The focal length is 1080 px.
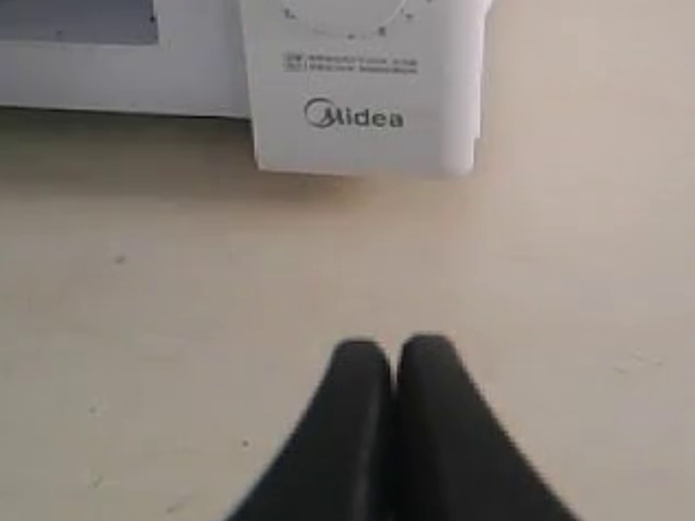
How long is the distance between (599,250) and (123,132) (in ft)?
0.659

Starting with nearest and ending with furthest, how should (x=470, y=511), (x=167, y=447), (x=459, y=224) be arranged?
1. (x=470, y=511)
2. (x=167, y=447)
3. (x=459, y=224)

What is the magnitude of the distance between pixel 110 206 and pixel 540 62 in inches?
7.87

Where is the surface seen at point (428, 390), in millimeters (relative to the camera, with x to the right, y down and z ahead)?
(8, 12, 104)

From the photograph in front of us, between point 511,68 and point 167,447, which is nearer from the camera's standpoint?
point 167,447

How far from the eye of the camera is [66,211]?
0.416 metres

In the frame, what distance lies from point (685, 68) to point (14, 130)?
0.954 feet

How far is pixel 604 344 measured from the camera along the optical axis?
1.157 ft

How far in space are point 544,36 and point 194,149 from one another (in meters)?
0.174

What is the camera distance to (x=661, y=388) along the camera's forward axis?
1.111 feet

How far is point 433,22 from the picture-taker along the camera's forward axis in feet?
1.127

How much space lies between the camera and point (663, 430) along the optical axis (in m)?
0.327

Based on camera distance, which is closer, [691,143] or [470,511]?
[470,511]

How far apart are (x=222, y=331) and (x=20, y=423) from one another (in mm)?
67

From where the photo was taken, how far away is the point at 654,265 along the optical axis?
0.378m

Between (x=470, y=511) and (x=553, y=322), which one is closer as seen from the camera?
(x=470, y=511)

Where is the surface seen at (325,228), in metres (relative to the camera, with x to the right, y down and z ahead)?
(-0.008, -0.012, 0.401)

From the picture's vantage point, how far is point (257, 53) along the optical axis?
0.363 metres

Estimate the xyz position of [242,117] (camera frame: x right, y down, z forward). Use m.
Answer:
(-0.041, -0.055, 0.415)

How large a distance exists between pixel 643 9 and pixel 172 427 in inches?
12.26

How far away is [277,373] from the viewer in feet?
1.151

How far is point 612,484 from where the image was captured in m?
0.314

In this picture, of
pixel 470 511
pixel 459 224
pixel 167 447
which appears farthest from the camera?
pixel 459 224
